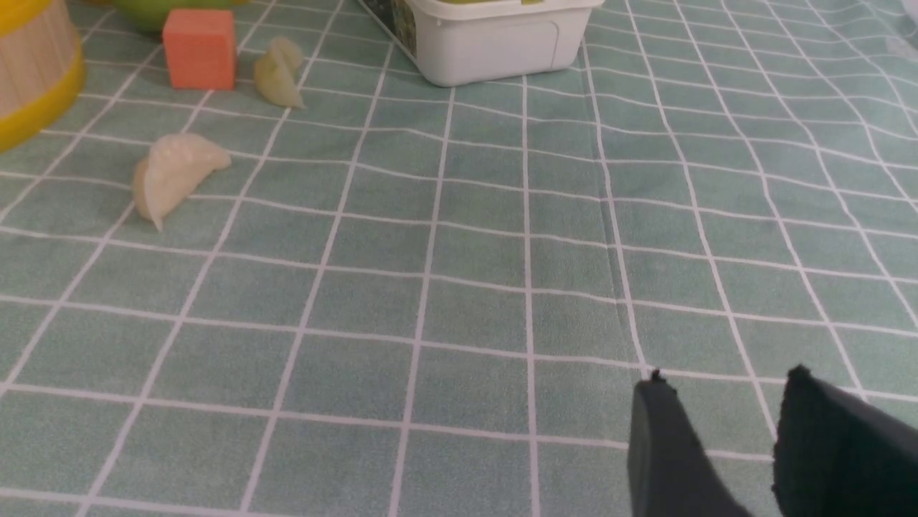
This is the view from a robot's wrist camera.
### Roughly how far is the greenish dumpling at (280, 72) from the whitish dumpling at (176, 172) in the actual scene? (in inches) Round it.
Roughly 4 inches.

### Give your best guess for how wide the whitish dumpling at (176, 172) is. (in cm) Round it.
Best guess: 3 centimetres.

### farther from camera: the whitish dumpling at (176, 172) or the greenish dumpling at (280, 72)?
Farther: the greenish dumpling

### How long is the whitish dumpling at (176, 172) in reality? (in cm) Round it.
I'd put the whitish dumpling at (176, 172) at 5 centimetres.

